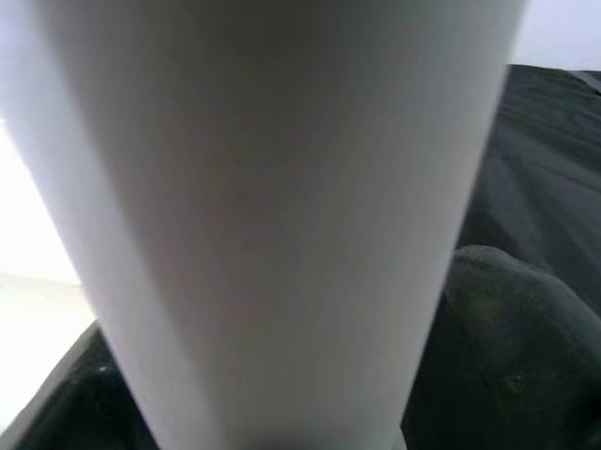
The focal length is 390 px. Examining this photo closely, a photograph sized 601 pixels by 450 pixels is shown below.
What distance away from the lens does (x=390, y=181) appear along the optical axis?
0.060 m

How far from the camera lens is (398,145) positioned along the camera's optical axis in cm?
6.1

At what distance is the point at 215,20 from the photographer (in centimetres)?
4.6

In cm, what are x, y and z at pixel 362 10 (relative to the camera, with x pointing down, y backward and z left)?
(-2.9, -5.1, -0.8)

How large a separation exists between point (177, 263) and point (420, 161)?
44 mm

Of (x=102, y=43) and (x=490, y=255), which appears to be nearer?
(x=102, y=43)

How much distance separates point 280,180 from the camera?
0.167ft

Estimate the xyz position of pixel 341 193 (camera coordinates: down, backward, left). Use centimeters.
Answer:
(-0.5, -5.4, -0.6)

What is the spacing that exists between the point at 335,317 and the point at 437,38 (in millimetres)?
52

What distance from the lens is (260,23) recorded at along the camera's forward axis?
46 millimetres

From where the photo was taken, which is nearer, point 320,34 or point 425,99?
point 320,34

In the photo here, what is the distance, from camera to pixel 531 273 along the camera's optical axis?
0.066 m

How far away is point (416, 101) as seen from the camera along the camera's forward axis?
0.212 feet

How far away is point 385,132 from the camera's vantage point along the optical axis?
57mm

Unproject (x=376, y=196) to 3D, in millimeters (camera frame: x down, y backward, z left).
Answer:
(-4, -58, -11)

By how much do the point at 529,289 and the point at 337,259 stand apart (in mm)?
34

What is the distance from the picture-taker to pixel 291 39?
1.84 inches

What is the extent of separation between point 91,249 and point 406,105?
0.056 m
